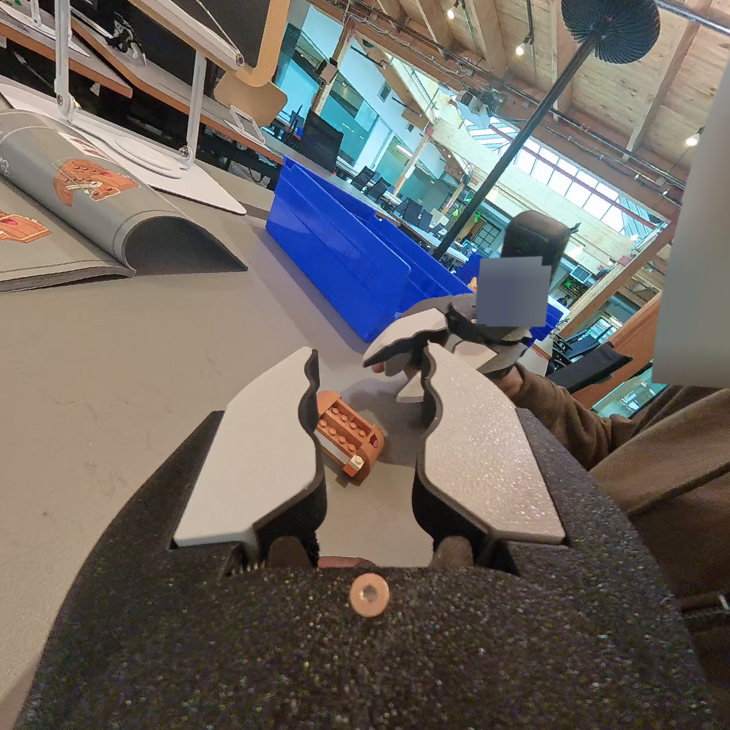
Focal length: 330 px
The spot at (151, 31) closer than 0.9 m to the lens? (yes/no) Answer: No.
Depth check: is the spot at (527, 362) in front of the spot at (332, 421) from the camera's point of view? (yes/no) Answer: No.
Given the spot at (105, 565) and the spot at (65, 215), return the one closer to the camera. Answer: The spot at (105, 565).
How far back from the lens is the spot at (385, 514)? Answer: 0.205 m.
